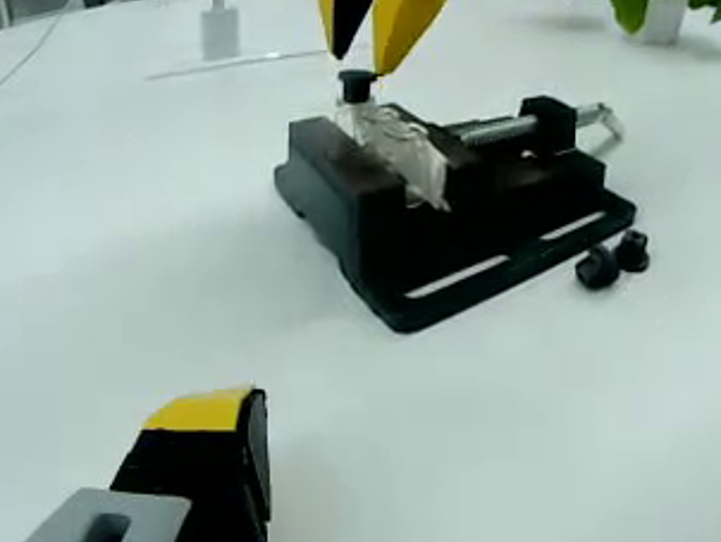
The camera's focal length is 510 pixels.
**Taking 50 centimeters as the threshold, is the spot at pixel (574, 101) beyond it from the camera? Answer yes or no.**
No

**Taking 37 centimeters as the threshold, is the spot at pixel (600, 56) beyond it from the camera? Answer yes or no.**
Yes

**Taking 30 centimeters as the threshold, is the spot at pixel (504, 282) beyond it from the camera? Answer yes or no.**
No

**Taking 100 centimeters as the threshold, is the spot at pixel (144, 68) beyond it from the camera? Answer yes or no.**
No

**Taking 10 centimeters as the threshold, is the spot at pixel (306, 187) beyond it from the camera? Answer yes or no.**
Yes

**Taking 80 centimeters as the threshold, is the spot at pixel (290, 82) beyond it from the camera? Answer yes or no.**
No

